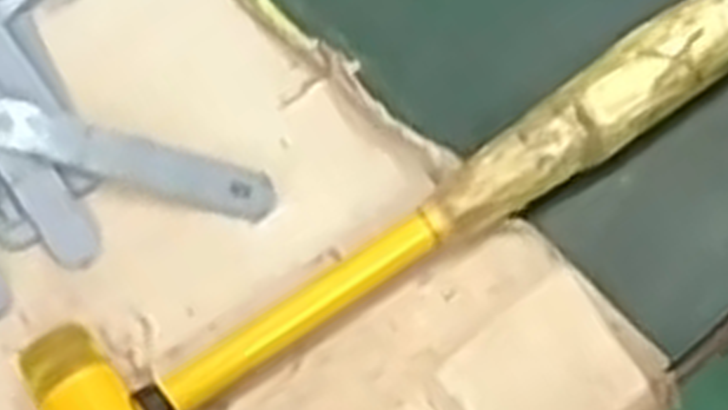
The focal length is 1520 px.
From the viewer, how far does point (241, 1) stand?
51.8 cm

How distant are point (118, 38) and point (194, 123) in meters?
0.043

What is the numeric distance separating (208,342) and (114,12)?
4.96 inches

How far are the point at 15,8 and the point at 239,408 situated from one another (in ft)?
0.523

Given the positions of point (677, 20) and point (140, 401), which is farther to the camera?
point (677, 20)

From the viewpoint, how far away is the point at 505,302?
464 millimetres

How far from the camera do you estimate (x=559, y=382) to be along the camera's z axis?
45.2 cm

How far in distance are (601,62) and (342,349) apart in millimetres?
123

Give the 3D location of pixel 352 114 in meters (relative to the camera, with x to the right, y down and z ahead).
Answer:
(-0.004, -0.029, 0.492)

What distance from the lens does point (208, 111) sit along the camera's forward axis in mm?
501

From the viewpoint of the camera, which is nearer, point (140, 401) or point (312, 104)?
point (140, 401)

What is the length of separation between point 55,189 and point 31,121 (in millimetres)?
24

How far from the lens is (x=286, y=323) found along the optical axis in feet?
1.521

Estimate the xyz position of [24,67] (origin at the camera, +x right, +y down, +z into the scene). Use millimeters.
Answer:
(-110, -45, 498)

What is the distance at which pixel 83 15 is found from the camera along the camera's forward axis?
0.520 metres

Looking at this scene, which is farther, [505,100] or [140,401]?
[505,100]

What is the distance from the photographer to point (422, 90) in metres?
0.499

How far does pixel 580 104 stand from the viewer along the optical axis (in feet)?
1.549

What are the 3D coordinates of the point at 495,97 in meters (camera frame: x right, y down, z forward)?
(0.043, -0.035, 0.498)

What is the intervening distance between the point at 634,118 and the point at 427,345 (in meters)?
0.098

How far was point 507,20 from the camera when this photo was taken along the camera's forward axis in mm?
512
